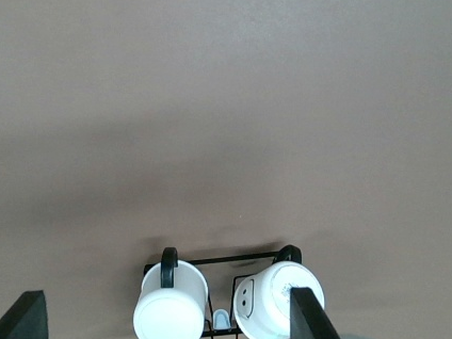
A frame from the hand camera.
Operator: depth from camera for the cup located at 171,304
Robot: 48.4 cm
Operator: In the wrist cam view, is the cup located at 171,304 up or down from where the gripper points, and by how much?
Robot: down by 16.3 cm
